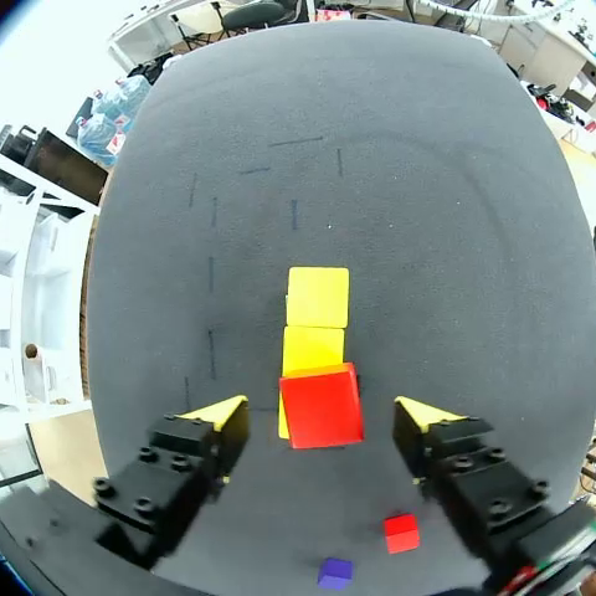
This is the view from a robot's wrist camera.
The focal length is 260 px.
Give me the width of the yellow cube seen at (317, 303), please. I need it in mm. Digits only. 30
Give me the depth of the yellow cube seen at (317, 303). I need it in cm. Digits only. 13.1
